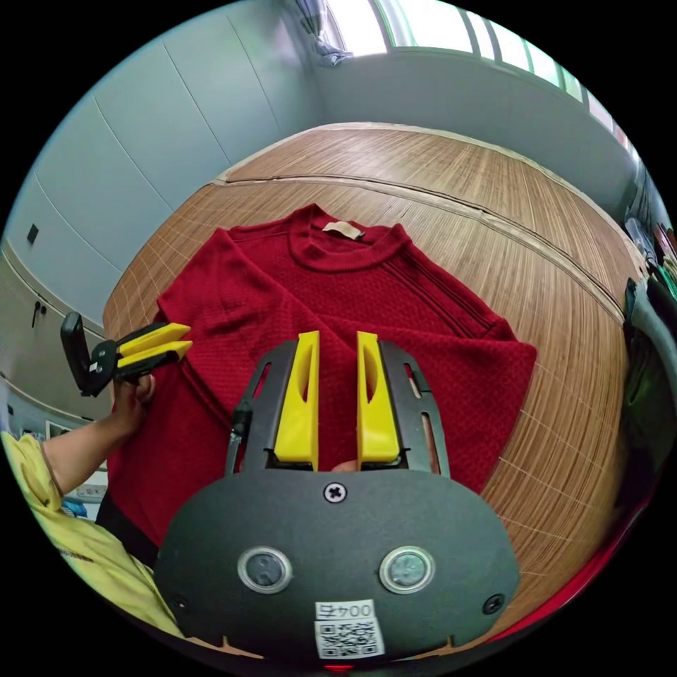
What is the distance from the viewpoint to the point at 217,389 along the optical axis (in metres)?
0.224

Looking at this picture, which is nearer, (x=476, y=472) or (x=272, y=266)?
(x=476, y=472)

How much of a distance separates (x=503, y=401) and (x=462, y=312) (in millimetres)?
118

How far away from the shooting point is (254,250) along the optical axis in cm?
34.0

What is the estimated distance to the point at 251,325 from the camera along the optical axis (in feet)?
0.840

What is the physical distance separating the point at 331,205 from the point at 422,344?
1.166 feet

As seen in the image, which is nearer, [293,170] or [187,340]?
[187,340]

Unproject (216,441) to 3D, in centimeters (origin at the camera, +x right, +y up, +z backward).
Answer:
(-17.1, -13.2, -22.5)

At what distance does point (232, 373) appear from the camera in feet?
0.761

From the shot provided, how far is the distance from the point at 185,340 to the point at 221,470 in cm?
21.8

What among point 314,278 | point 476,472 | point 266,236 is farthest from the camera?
point 266,236

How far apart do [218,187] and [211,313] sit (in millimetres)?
886

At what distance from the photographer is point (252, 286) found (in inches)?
11.26

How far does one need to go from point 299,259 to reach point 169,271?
485mm

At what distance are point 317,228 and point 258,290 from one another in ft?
0.532

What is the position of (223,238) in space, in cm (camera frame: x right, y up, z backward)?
(-26.6, 24.4, -36.4)

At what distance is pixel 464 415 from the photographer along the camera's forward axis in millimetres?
171

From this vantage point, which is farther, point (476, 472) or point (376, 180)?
point (376, 180)

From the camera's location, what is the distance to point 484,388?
0.169 m

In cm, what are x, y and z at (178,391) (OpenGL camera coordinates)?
(-27.2, -7.5, -26.3)

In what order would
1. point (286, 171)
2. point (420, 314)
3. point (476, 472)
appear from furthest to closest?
point (286, 171), point (420, 314), point (476, 472)

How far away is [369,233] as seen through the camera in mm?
298

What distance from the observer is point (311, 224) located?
0.328 m
